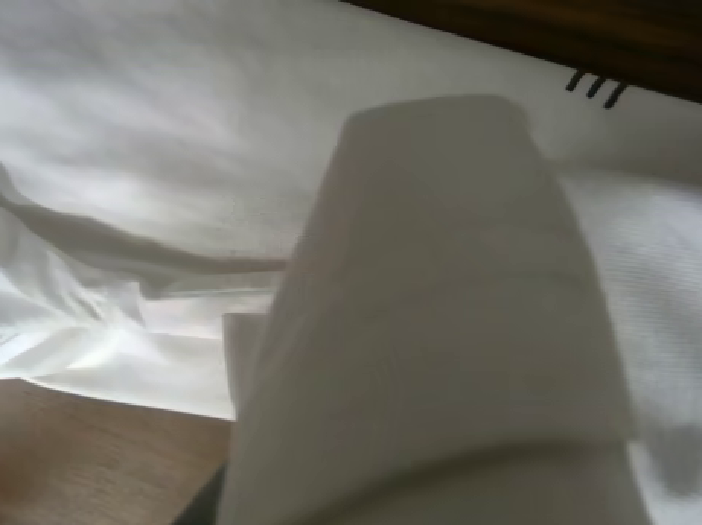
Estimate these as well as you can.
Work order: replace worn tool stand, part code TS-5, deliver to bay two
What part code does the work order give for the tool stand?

TS-5

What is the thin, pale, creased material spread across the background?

White fabric

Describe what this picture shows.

A close view of rumpled white cloth lying on a brown surface, with a blurry greyish-white tapered shape in front and a few short black marks near the top right.

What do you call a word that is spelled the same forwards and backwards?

It is called a palindrome.

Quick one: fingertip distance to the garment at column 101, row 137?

13.4 cm

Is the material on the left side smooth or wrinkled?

It is wrinkled, with several folds bunched together.

